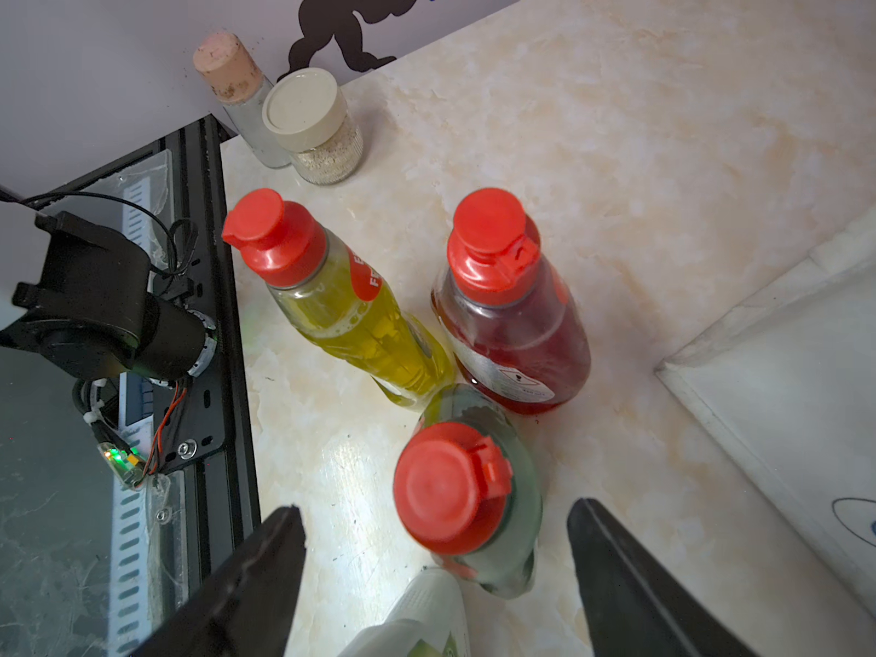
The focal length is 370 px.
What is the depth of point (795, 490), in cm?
22.2
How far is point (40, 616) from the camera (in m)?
0.296
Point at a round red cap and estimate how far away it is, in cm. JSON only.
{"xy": [492, 245], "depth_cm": 10.1}
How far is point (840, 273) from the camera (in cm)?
14.1
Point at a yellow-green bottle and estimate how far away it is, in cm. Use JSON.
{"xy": [335, 299], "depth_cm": 15.3}
